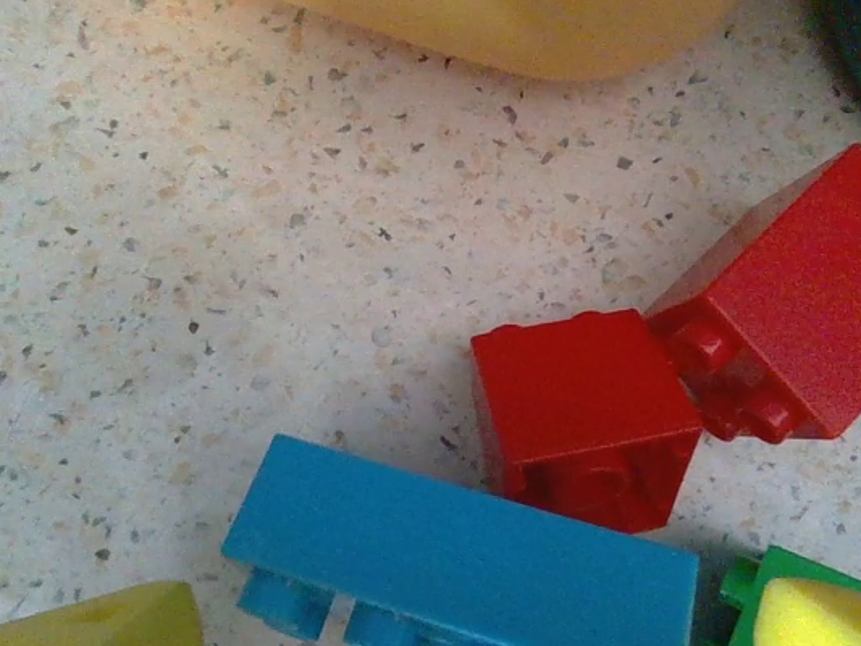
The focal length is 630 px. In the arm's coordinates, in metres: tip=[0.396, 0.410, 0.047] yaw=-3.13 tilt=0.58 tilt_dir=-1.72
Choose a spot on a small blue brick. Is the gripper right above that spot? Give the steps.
Small blue brick: pixel (556, 601)
Spot straight below the gripper: (477, 612)
Offset right in the image ≈ 0.009 m
Offset up in the image ≈ 0.003 m
Image right, in the arm's axes = (cos(yaw), sin(yaw)) = (cos(-3.13), sin(-3.13)) = (-1.000, -0.012)
Image up, in the arm's axes = (-sin(yaw), cos(yaw)) = (0.012, -1.000)
Move = offset right * image right + offset up * image up = 0.009 * (-1.000, -0.012) + 0.003 * (0.012, -1.000) = (-0.009, -0.003) m
New position = tip + move = (0.396, 0.410) + (-0.009, -0.003) = (0.387, 0.407) m
Length of the move = sqrt((-0.009)^2 + (-0.003)^2) = 0.009 m
Lined up (within 0.02 m)? 0.009 < 0.02, so yes
